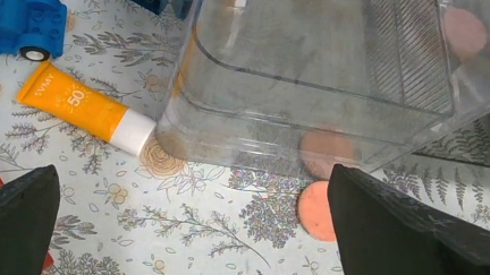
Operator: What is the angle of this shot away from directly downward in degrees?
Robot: 25°.
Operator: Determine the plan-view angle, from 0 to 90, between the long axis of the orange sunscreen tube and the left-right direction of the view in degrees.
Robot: 25°.
